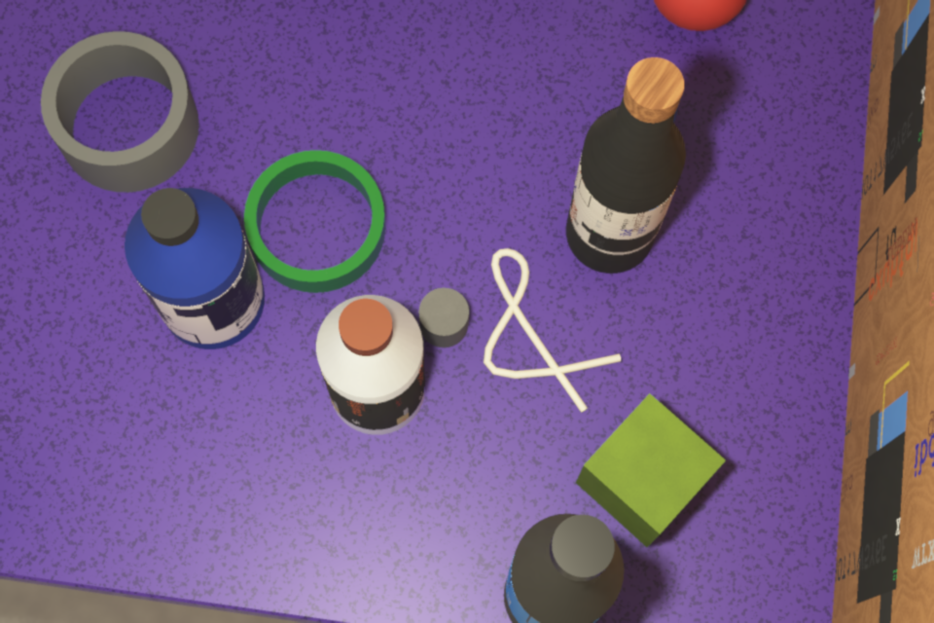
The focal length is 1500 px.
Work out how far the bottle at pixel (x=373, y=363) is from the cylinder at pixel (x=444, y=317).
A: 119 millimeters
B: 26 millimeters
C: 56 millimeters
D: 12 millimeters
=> A
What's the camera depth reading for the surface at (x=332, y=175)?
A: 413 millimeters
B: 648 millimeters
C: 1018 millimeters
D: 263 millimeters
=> C
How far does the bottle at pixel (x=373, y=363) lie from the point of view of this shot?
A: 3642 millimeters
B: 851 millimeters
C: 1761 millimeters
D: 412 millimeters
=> B
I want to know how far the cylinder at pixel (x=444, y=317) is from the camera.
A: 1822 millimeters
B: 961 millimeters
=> B
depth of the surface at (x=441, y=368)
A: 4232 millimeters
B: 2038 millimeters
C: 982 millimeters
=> C
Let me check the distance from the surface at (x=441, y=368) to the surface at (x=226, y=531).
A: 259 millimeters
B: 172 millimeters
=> B
